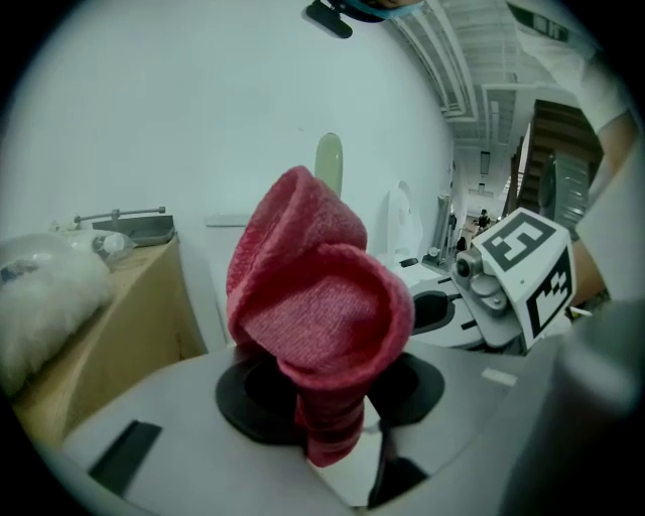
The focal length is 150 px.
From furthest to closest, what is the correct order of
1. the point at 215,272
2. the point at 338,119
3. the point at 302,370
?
the point at 338,119
the point at 215,272
the point at 302,370

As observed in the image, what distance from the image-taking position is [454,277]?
0.133 metres

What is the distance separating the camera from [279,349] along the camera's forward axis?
62 mm

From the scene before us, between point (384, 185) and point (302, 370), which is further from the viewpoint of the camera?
point (384, 185)

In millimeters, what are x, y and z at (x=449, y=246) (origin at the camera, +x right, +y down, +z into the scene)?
(1957, -168, 1954)

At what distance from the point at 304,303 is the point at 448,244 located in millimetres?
2593

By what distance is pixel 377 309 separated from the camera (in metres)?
0.062

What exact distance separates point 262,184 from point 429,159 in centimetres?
180.3

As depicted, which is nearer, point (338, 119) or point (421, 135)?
point (338, 119)

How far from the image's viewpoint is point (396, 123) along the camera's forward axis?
2.672ft

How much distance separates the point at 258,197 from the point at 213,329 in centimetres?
52.7

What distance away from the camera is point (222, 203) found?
419 mm

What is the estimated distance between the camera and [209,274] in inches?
17.40

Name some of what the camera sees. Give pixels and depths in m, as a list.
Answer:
- bunched red cloth [316,301]: 0.063 m

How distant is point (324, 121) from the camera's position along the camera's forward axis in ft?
1.743

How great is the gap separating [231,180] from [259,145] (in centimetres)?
15.9

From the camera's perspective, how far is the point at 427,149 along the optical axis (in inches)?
48.03

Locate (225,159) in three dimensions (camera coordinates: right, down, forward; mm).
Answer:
(-311, -310, 384)
